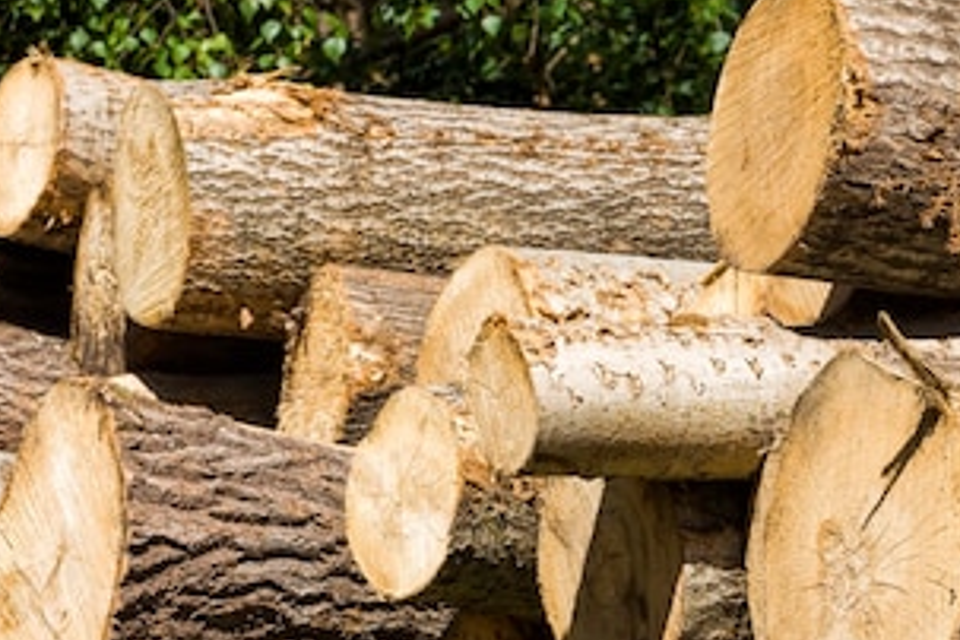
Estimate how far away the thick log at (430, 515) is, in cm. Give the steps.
Edges: (445, 387), (445, 606)
Real size ≈ 32.6 cm
Size in the image = 606 − 387 = 219 px
Focal length ≈ 6280 px
Distance = focal length × real size / size in the image = 6280 × 32.6 / 219 = 934.8 cm
